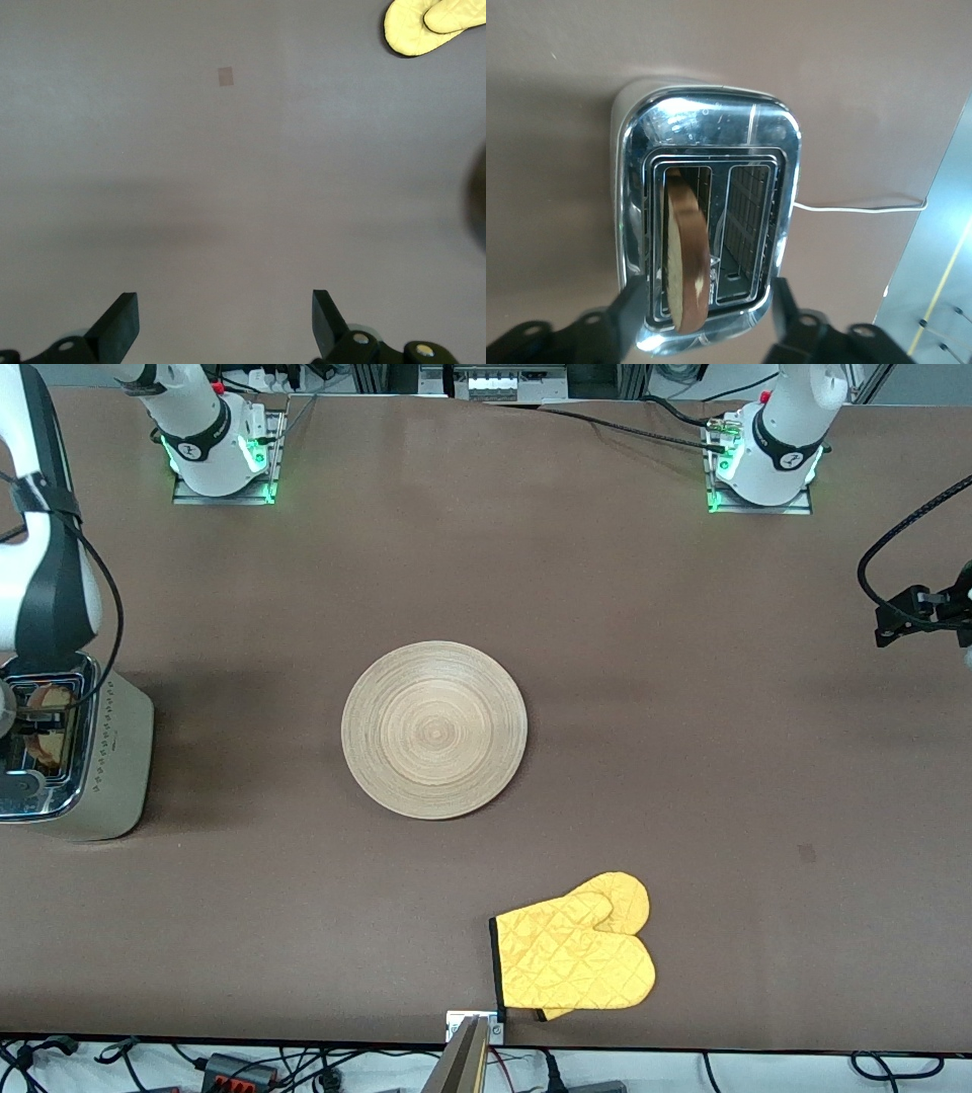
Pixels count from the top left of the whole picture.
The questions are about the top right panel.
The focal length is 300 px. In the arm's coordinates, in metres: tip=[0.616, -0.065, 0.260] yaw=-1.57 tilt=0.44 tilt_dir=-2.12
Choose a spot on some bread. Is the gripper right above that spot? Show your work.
Bread: at (686, 258)
Spot straight below the gripper: (705, 277)
Error right in the picture ≈ -0.008 m
Error up in the picture ≈ 0.011 m
Picture right, in the arm's axes = (cos(yaw), sin(yaw)) = (cos(-1.57), sin(-1.57)) = (0.001, -1.000)
Picture up, in the arm's axes = (-sin(yaw), cos(yaw)) = (1.000, 0.001)
Move = error right × picture right + error up × picture up = -0.008 × (0.001, -1.000) + 0.011 × (1.000, 0.001) = (0.011, 0.008) m
Target = tip + move = (0.616, -0.065) + (0.011, 0.008) = (0.627, -0.057) m
Length of the move = √(0.011² + 0.008²) = 0.014 m
Lined up (within 0.02 m)? 0.014 < 0.02, so yes
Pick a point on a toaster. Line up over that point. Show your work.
Toaster: at (706, 132)
Spot straight below the gripper: (705, 277)
Error right in the picture ≈ 0.027 m
Error up in the picture ≈ 0.073 m
Picture right, in the arm's axes = (cos(yaw), sin(yaw)) = (cos(-1.57), sin(-1.57)) = (0.001, -1.000)
Picture up, in the arm's axes = (-sin(yaw), cos(yaw)) = (1.000, 0.001)
Move = error right × picture right + error up × picture up = 0.027 × (0.001, -1.000) + 0.073 × (1.000, 0.001) = (0.073, -0.027) m
Target = tip + move = (0.616, -0.065) + (0.073, -0.027) = (0.689, -0.092) m
Length of the move = √(0.073² + (-0.027)²) = 0.078 m
Lined up before moving (within 0.02 m)? 0.078 ≥ 0.02, so no
